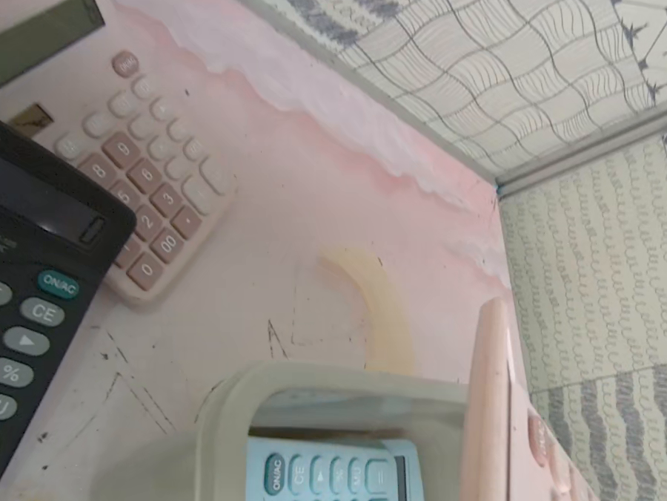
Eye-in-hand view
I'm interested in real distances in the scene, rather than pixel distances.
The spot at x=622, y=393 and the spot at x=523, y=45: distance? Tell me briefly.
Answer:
47.0 cm
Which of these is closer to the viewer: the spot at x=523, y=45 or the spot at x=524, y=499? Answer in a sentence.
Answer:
The closer one is the spot at x=524, y=499.
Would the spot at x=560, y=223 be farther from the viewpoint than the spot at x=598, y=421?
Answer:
yes
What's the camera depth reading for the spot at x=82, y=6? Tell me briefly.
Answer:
Depth: 33.5 cm.
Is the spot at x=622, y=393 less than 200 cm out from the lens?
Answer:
yes
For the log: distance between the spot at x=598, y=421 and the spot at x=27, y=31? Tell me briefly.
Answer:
Roughly 72.0 cm.
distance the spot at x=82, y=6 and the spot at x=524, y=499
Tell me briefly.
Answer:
Close to 33.6 cm.
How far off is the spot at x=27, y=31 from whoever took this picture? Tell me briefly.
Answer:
30.9 cm, roughly.
